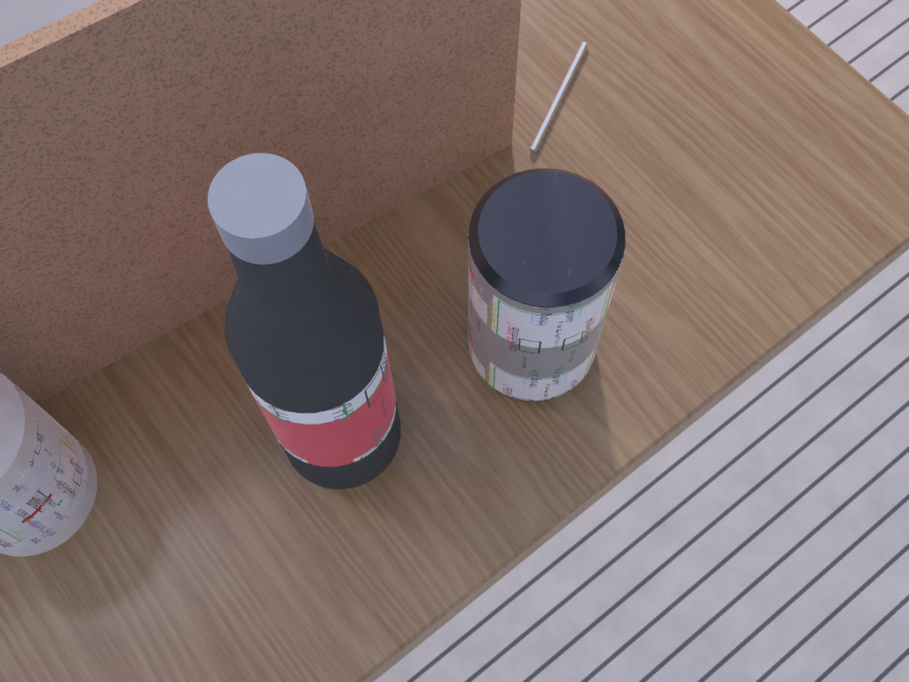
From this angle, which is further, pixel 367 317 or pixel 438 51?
pixel 438 51

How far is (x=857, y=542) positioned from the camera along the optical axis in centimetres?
129.1

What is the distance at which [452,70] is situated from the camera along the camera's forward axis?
50.3 centimetres

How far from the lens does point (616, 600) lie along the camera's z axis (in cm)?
126.7

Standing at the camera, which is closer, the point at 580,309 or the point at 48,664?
the point at 580,309

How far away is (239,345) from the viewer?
0.39m

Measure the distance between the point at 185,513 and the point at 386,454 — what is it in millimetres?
104

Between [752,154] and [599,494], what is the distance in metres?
0.22

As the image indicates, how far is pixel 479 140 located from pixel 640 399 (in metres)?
0.17

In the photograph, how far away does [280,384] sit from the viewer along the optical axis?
0.39m

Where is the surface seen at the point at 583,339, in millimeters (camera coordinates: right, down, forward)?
(58, -1, 474)

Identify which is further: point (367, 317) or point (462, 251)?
point (462, 251)

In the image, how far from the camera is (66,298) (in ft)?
1.57

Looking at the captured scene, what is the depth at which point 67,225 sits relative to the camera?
1.435 ft

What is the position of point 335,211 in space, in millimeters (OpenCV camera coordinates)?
(-63, -68, 549)

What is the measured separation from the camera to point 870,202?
57.9 cm

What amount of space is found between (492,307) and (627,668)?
90.2 centimetres
